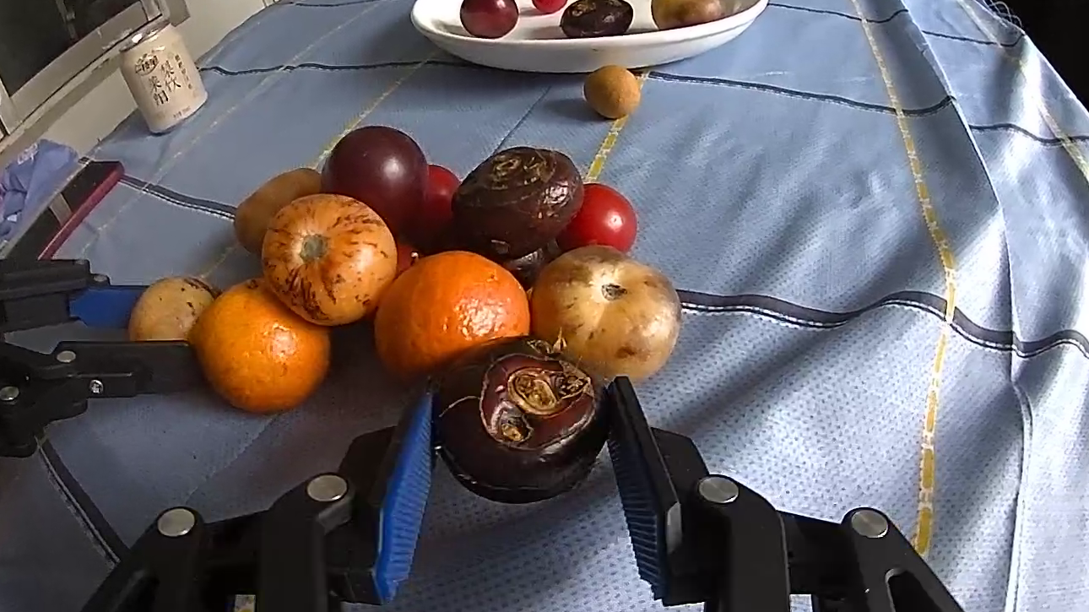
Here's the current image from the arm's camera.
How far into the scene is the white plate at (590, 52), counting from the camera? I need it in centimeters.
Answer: 25.6 centimeters
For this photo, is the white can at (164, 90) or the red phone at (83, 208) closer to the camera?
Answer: The red phone
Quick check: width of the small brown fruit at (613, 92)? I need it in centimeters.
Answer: 2.8 centimeters
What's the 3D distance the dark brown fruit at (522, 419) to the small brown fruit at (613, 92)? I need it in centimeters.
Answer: 18.6 centimeters
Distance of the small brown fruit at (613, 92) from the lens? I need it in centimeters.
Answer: 24.5 centimeters
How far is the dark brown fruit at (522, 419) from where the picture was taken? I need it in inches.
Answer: 4.2 inches
